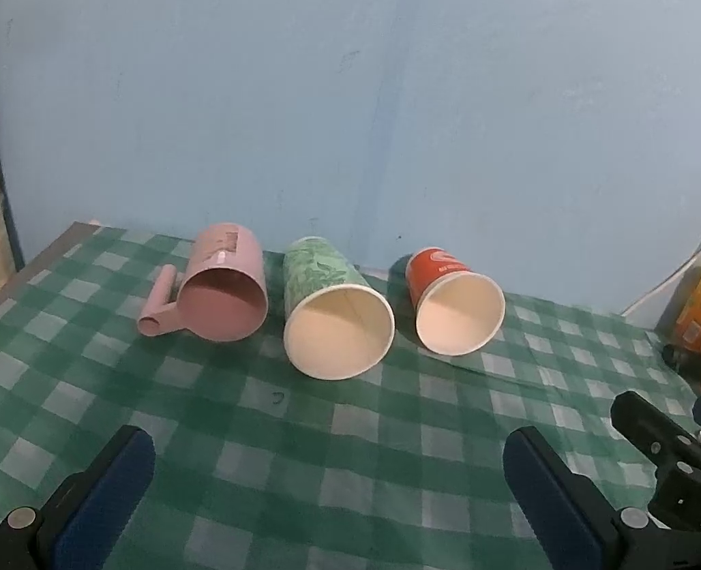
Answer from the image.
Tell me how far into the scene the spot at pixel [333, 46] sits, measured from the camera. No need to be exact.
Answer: Around 38 cm.
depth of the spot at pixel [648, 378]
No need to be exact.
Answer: Around 45 cm.
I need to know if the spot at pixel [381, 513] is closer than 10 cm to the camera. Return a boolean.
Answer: False
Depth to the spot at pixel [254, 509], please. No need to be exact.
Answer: Around 22 cm.
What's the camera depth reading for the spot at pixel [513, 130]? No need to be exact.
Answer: Around 42 cm.
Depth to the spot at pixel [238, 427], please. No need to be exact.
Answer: Around 27 cm.
